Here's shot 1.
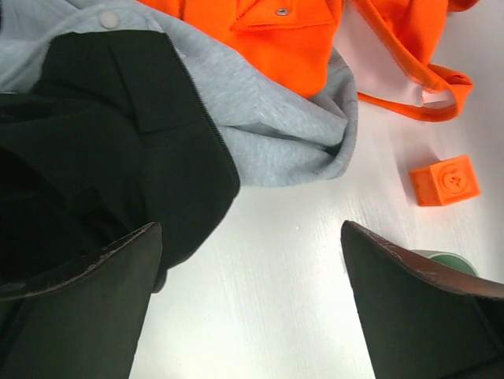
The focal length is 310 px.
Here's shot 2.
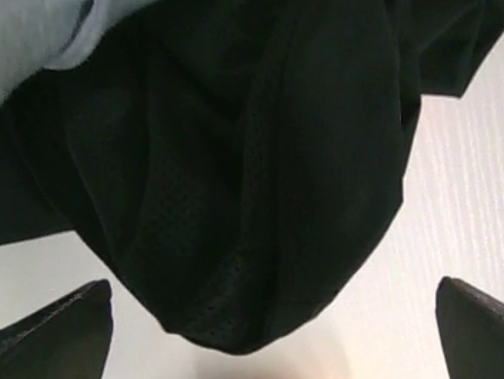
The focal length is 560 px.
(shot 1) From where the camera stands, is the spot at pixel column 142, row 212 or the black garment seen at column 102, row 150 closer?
The black garment seen at column 102, row 150

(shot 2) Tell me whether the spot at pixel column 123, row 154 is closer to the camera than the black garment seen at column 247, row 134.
No

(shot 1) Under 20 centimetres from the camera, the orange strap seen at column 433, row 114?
No

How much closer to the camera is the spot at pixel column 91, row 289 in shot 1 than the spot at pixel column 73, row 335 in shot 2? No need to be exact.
4 centimetres

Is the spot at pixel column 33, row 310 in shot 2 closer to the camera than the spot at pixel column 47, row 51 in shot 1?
No

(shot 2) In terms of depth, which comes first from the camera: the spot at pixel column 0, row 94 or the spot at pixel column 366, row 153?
The spot at pixel column 366, row 153

